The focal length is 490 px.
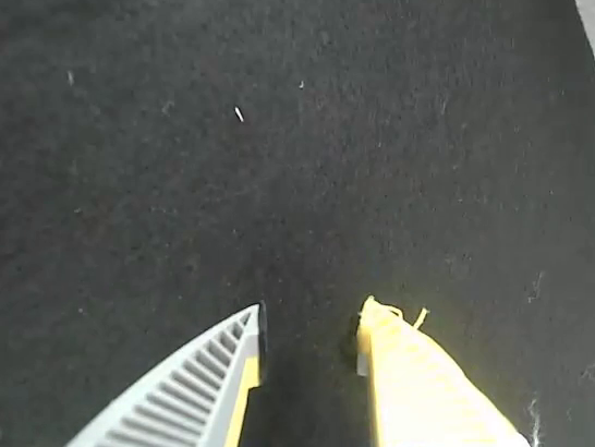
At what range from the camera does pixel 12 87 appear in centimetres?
11.5

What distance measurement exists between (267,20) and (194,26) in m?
0.03

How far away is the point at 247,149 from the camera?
150 mm

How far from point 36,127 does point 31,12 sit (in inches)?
1.06

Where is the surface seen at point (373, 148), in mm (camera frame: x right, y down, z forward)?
(27, -27, 177)

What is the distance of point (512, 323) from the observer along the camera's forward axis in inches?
8.91

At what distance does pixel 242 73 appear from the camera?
0.484ft

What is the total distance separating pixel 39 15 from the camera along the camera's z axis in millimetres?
117

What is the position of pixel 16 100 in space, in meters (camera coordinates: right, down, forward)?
(-0.066, -0.029, 0.115)

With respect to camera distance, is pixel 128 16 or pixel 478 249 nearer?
pixel 128 16

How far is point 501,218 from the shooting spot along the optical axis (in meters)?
0.22

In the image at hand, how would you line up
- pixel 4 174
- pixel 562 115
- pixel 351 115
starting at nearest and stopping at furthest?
pixel 4 174 < pixel 351 115 < pixel 562 115

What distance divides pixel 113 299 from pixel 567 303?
0.22 m

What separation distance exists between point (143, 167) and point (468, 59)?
142 mm

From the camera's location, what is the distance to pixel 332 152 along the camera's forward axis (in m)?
0.17

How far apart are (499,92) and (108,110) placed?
0.541ft

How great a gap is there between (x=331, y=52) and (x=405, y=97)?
0.04 meters

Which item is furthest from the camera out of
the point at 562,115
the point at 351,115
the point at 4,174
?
the point at 562,115

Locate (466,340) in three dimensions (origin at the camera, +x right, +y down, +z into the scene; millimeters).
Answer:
(71, 49, 210)

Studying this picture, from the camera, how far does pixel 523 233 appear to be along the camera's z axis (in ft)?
0.76

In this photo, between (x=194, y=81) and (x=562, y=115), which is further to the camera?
(x=562, y=115)

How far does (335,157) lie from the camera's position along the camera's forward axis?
0.552 feet

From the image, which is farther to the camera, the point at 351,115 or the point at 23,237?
the point at 351,115
